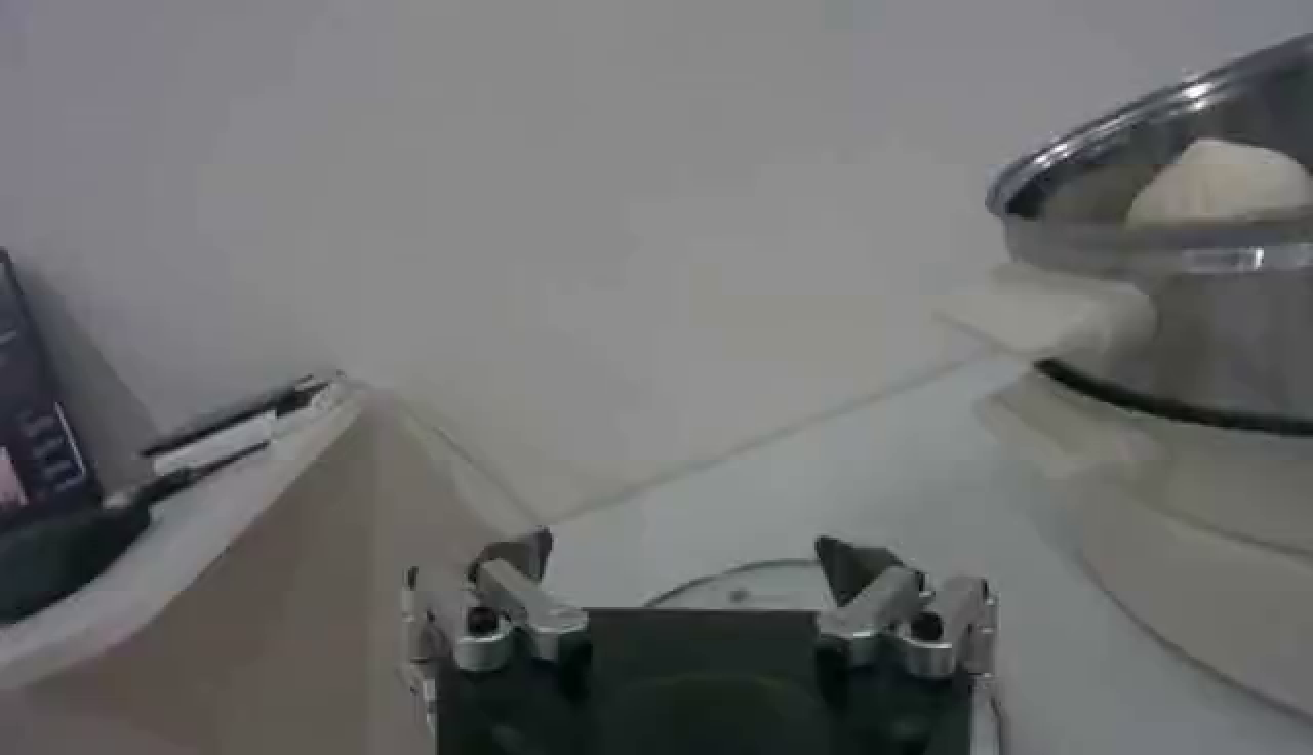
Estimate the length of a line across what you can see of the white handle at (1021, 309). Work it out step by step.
Actual size ~ 8.0 cm
Edges: (951, 295), (1148, 335)
Size in the image = sqrt((1148 - 951)**2 + (335 - 295)**2) = 201 px
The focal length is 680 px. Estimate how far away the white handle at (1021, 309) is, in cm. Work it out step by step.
Distance from the camera = focal length * actual size / size in the image = 680 * 8.0 / 201 = 27.1 cm
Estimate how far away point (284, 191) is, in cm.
60.9
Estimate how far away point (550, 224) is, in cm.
61.3
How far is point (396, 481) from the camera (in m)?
0.709
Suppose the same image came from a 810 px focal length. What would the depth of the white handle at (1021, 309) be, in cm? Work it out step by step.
Distance from the camera = focal length * actual size / size in the image = 810 * 8.0 / 201 = 32.2 cm
